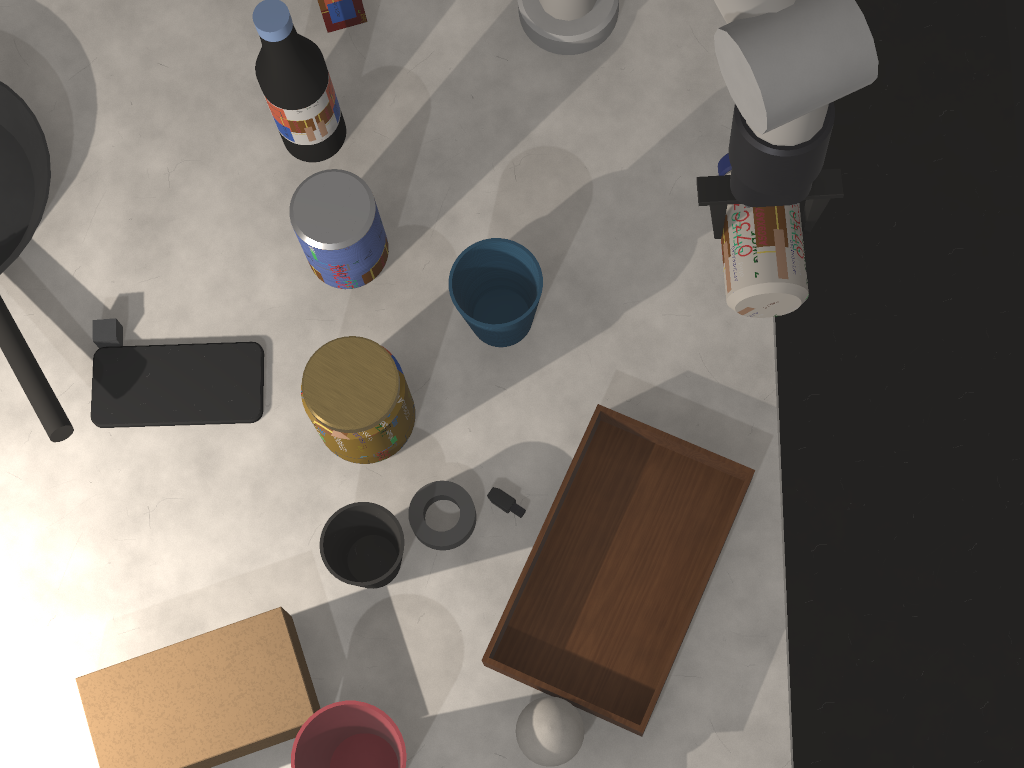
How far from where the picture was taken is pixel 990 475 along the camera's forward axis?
7.456 feet

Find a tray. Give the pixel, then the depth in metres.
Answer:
[618,569], 1.559 metres

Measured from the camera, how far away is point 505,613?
4.989 ft

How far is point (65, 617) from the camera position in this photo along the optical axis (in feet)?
5.163

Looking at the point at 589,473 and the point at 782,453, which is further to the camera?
the point at 782,453

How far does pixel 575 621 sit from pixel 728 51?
0.588 m

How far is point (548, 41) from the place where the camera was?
5.498 ft

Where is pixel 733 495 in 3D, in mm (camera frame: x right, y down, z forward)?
(191, 96, 1572)

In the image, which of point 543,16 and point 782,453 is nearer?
point 543,16

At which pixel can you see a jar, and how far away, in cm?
(763, 257), 135.5 cm

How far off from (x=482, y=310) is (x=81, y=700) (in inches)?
18.93

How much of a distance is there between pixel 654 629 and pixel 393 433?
277mm

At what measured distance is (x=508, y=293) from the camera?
5.355 ft

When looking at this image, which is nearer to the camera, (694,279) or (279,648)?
(279,648)

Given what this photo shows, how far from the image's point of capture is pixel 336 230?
1.543m

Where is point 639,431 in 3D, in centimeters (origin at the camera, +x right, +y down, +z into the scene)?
(11.0, 4.1, 157.4)

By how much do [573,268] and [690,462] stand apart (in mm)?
207

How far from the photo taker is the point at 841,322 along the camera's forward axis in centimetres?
233.7

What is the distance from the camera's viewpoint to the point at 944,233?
7.754ft
